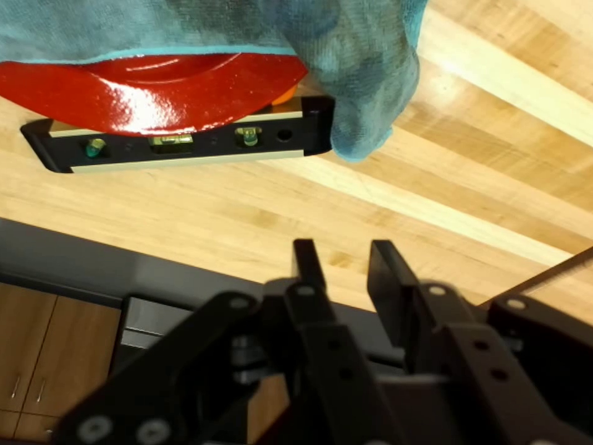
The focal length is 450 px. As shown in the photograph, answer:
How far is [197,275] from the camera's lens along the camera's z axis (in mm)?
2384

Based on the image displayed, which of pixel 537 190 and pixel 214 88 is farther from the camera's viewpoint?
pixel 537 190

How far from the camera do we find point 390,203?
41.8 cm

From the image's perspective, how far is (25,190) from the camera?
0.372 m

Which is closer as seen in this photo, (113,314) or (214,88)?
(214,88)

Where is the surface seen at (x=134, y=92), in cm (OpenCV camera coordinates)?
(-10.3, -8.3, 28.2)

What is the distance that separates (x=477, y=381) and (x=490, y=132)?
1.002 feet

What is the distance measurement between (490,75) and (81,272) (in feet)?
7.908

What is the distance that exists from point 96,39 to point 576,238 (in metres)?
0.475

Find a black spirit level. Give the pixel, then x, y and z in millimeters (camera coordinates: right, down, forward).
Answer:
(214, 143), at (-60, -57, 324)

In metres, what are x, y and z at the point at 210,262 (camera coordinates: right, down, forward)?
(-0.093, 0.043, 0.480)

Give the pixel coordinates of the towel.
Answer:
[164,28]

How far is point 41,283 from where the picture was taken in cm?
240.9

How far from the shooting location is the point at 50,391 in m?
2.124

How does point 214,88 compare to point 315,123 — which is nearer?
point 214,88

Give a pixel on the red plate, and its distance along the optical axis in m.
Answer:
(133, 102), 0.286 m

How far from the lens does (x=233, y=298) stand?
0.385ft

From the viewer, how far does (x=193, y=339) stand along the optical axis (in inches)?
4.00

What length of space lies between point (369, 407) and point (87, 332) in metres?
2.626

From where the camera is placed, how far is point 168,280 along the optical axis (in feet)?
7.962
